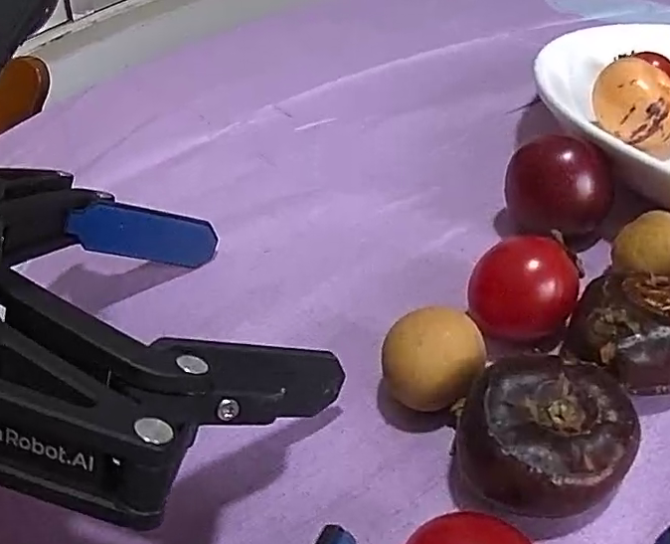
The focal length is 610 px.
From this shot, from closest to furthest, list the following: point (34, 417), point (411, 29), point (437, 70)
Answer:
1. point (34, 417)
2. point (437, 70)
3. point (411, 29)

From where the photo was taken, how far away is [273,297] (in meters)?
0.221

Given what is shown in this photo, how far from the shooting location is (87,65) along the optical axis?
47.80 inches

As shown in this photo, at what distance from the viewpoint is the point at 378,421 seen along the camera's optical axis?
0.548ft

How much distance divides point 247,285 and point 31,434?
0.134m

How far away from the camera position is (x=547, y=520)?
0.432 ft

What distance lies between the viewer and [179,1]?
1.279m

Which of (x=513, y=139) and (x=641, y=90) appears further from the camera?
(x=513, y=139)

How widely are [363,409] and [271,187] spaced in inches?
5.72

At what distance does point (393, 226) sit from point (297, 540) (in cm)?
13.6

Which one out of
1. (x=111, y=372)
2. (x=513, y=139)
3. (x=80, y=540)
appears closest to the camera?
(x=111, y=372)

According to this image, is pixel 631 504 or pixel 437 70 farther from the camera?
pixel 437 70

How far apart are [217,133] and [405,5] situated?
30.6 cm

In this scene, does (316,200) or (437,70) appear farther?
(437,70)

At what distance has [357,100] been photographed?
1.184ft

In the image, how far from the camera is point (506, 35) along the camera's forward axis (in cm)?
44.7

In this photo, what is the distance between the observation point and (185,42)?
4.324ft

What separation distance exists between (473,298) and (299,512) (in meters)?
0.079

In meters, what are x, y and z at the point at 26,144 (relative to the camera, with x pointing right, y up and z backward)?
(-0.252, 0.109, -0.441)

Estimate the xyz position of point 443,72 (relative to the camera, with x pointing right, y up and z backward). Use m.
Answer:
(0.065, 0.133, -0.385)

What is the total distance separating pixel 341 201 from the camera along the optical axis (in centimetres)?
26.7

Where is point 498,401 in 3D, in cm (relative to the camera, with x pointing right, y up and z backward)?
(3.8, -3.0, -13.5)
